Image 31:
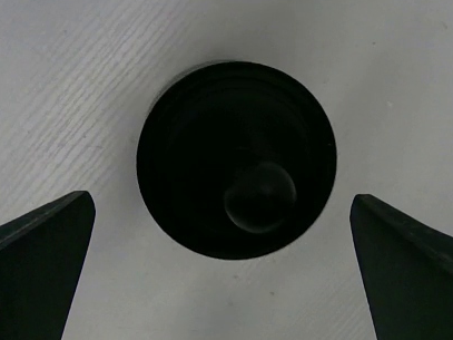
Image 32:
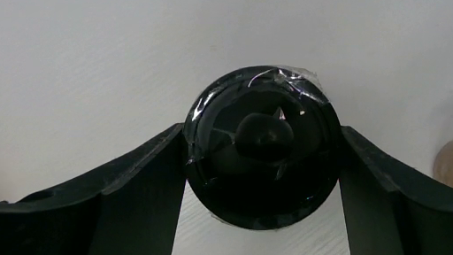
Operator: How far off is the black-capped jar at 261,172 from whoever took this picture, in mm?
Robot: 117 mm.
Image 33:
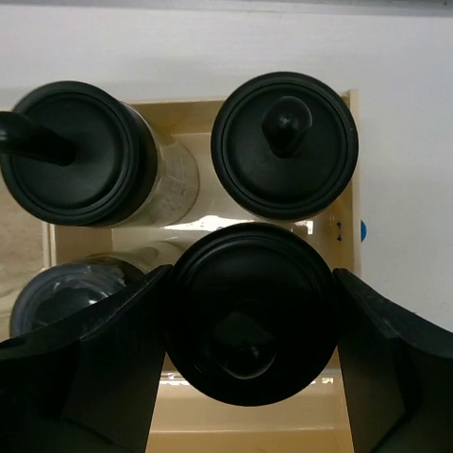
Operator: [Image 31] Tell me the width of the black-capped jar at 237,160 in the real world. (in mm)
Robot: 62 mm.
